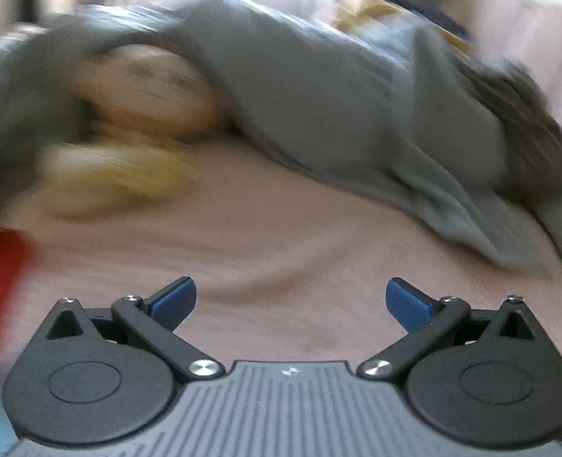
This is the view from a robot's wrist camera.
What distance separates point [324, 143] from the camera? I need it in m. 0.379m
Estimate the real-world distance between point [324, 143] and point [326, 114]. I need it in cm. 4.0cm
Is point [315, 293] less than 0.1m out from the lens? no
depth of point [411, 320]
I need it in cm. 9.8cm
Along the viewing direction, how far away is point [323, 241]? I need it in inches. 11.5in
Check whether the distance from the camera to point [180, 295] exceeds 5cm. yes
